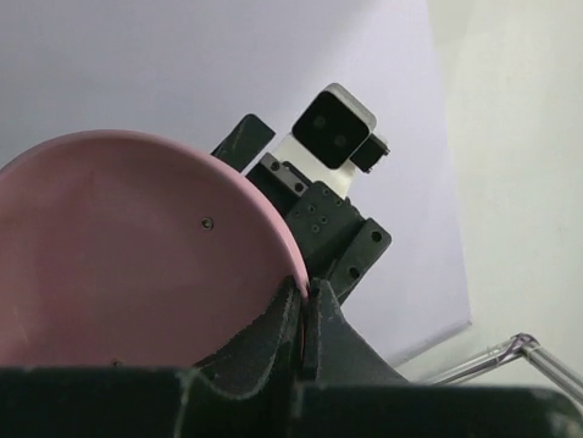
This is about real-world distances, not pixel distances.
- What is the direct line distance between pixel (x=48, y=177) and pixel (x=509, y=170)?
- Around 96.2cm, point to point.
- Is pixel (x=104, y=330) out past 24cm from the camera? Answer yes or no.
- no
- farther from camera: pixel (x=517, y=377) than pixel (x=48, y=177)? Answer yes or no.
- yes
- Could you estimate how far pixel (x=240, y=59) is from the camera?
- Approximately 73.4cm.
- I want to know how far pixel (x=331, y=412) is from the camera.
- Maybe 3.2cm.
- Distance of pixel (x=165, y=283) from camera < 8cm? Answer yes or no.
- no
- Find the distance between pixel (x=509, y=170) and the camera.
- Its depth is about 95.2cm.
